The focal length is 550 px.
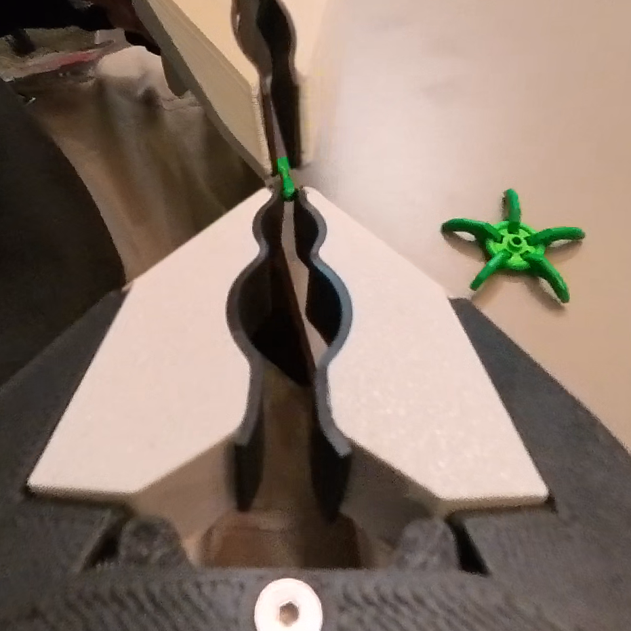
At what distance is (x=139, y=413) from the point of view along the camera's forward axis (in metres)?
0.075

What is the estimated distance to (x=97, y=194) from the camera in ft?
0.824

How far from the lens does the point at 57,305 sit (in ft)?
0.519

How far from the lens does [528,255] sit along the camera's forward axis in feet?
0.584

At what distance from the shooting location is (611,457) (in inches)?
2.89

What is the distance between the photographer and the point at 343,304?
95mm

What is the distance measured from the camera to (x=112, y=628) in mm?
53

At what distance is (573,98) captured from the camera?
0.218 meters

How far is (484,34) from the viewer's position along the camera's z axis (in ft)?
0.781
